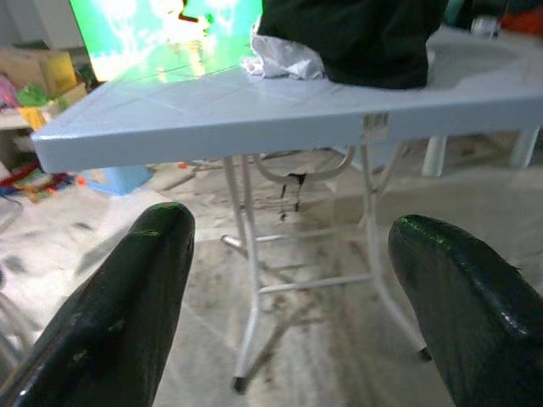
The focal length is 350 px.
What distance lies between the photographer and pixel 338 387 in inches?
33.22

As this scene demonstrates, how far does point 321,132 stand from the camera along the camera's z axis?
0.387m

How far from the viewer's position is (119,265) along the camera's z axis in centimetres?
6.6

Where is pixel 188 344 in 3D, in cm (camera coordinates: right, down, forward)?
(-24.5, 40.4, 97.7)

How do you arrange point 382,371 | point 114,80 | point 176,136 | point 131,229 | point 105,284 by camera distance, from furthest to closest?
point 382,371 > point 114,80 > point 176,136 > point 131,229 > point 105,284

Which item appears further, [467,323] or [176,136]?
[176,136]

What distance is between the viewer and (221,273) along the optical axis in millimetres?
1198

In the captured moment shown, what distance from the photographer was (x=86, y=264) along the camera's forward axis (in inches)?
51.12

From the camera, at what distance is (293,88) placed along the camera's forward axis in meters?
0.467

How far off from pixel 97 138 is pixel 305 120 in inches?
8.99

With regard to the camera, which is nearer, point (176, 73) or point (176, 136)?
point (176, 136)

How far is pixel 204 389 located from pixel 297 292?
0.390 meters

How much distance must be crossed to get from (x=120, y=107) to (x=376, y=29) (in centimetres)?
34.7

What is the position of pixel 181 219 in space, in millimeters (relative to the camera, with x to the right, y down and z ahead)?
(-25, 4, 91)

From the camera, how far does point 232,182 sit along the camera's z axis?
31.82 inches

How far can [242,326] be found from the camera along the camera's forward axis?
1012 mm

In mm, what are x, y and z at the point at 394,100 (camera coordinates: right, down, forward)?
(139, -119, 405)

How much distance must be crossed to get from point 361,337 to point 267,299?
0.302m

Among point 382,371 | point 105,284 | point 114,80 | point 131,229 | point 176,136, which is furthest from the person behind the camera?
point 382,371

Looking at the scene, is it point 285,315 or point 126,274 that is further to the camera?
point 285,315

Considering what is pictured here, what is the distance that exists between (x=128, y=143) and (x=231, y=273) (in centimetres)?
86.8

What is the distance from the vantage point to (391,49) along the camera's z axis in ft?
1.422

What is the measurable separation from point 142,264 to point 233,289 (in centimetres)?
110.7
